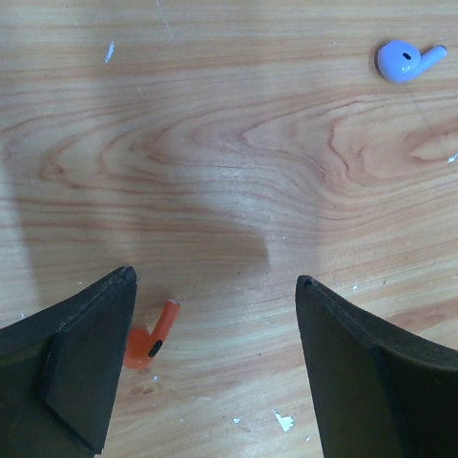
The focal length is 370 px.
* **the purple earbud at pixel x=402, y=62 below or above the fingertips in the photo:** above
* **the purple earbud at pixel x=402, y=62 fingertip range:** 118 millimetres
